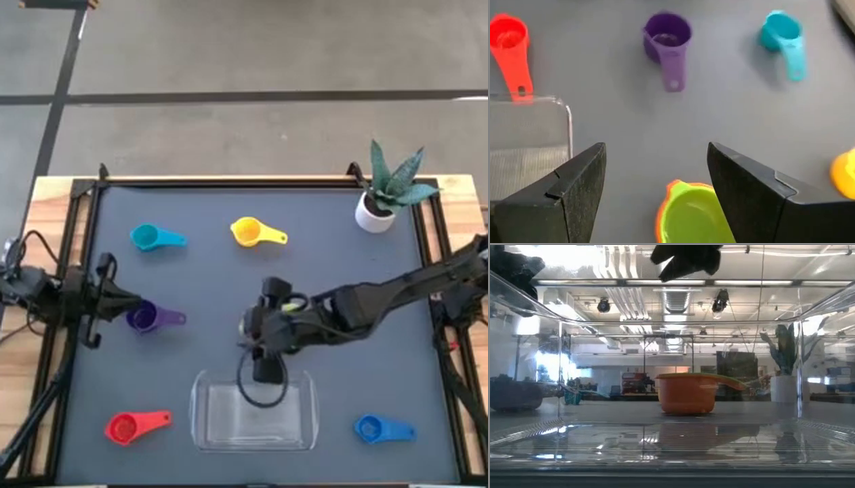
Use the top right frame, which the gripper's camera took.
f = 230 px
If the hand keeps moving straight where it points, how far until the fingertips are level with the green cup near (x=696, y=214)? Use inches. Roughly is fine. 4 in.
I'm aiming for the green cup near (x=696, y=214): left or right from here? My answer: right.
